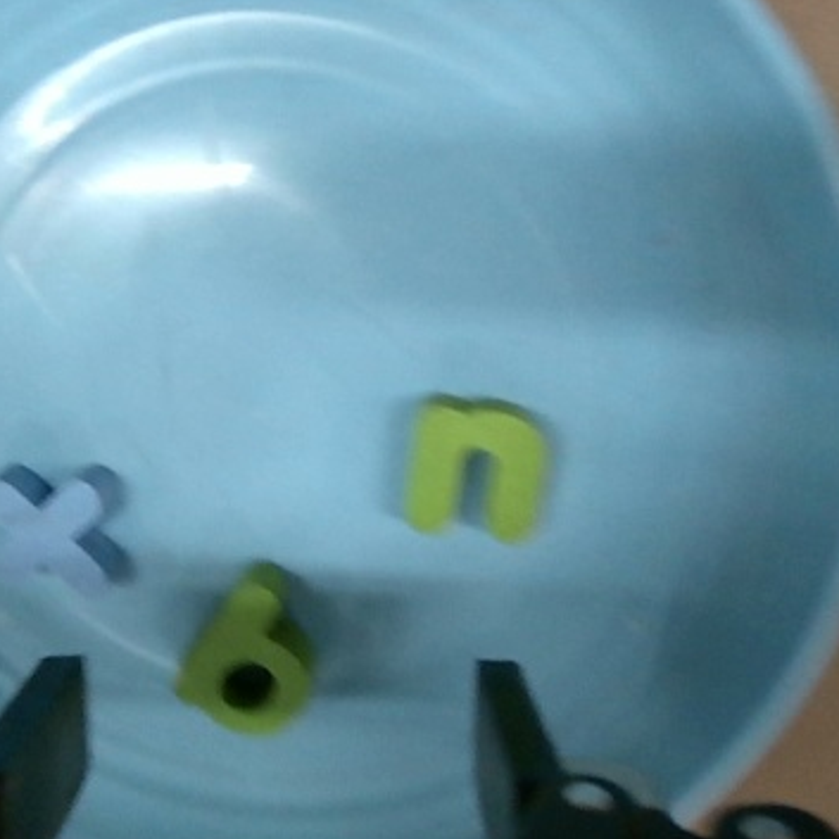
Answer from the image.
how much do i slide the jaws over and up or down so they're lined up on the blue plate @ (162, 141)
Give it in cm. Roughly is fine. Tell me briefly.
Move 2 centimeters left and 10 centimeters up.
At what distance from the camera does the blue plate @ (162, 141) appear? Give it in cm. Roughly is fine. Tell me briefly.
The depth is 16 centimeters.
